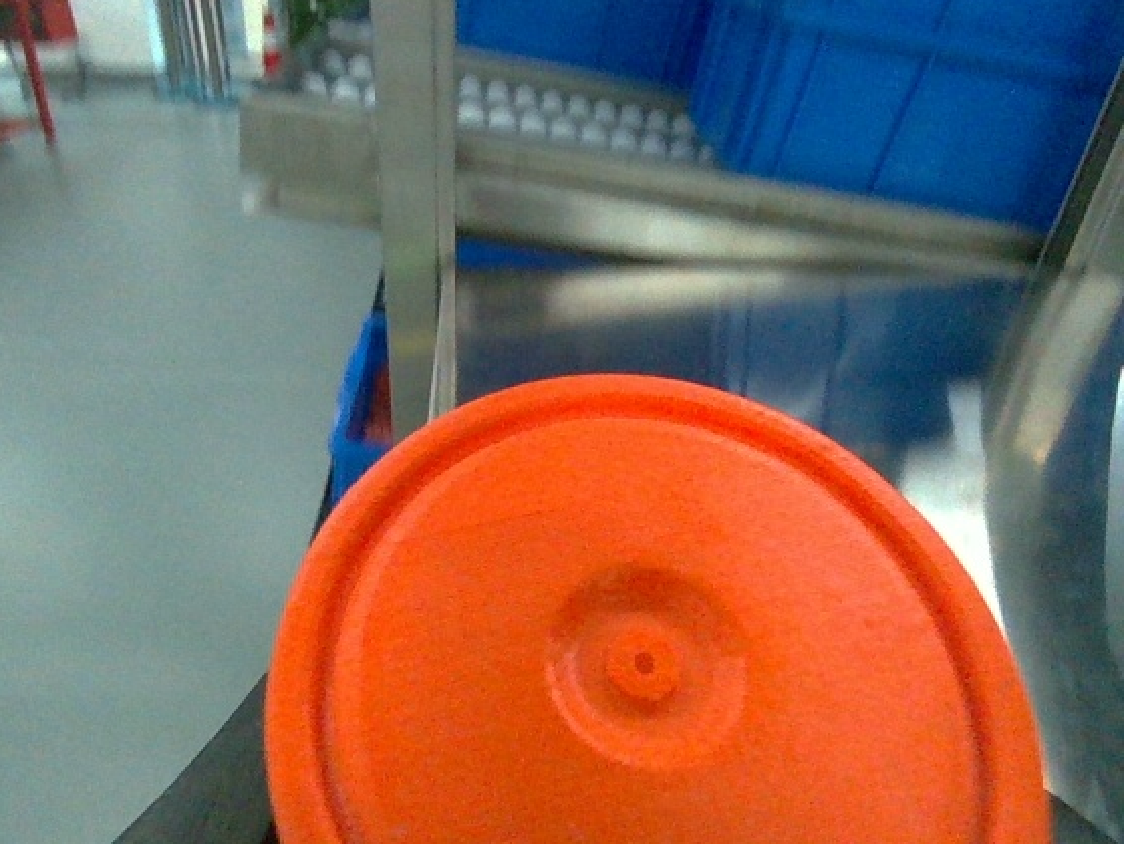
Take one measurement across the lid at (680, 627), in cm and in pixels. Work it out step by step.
Physical size ≈ 5.8 cm
Edges: (283, 627), (996, 627)
Size in the image = 996 - 283 = 713 px
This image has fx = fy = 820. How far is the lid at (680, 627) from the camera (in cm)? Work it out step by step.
Distance = focal length · physical size / size in the image = 820 · 5.8 / 713 = 6.7 cm
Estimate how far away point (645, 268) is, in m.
0.743
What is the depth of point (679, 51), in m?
1.178
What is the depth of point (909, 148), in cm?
78.2
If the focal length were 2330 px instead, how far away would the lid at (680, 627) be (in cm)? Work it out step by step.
Distance = focal length · physical size / size in the image = 2330 · 5.8 / 713 = 19.0 cm
